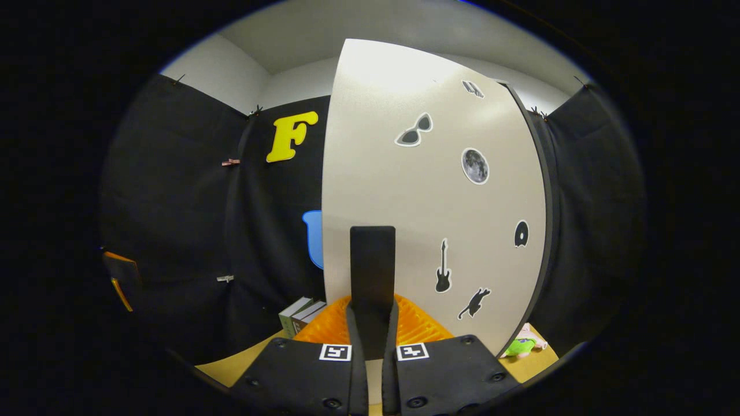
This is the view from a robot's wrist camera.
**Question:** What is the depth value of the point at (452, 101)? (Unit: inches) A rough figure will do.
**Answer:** ~6 in

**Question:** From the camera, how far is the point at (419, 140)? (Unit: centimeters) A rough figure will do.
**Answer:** ~14 cm

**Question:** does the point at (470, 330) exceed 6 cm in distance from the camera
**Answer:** yes

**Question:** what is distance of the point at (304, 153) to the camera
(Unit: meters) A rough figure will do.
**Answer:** ~0.79 m

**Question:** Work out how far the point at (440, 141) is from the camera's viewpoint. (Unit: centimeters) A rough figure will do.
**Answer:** ~14 cm

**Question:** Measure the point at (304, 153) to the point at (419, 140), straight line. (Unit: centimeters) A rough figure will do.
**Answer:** ~78 cm

